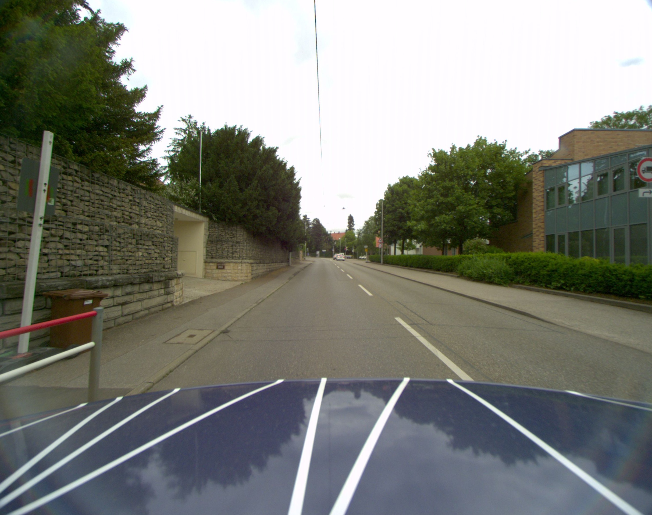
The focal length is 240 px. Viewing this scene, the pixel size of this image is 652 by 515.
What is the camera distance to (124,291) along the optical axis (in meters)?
4.90

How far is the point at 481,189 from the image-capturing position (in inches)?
745

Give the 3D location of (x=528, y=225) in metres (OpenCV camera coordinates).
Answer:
(15.67, -2.44, 19.11)

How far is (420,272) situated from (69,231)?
18.5 metres

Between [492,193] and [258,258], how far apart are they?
18215 millimetres

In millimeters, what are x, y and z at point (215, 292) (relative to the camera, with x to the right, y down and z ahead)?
(-4498, 1410, 9912)

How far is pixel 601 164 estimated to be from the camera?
41.0 ft

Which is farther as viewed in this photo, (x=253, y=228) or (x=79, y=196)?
(x=253, y=228)

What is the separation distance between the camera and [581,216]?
1344 cm

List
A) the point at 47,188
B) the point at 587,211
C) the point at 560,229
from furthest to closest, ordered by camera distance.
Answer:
the point at 560,229 → the point at 587,211 → the point at 47,188

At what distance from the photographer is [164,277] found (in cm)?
644

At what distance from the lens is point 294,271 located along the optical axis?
21216 millimetres

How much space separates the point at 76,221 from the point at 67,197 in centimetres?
42

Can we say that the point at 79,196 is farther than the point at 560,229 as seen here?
No

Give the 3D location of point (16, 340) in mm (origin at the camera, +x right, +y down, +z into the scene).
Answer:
(-4112, 1097, 3228)

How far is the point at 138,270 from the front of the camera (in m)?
5.54

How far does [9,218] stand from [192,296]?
20.6ft

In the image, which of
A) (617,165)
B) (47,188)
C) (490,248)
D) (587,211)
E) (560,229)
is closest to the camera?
(47,188)

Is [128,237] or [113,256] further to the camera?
[128,237]

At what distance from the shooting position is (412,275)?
16.9 metres

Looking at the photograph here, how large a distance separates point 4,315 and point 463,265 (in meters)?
17.2

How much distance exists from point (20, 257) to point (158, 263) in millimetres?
2854

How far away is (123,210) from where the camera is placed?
5334 mm
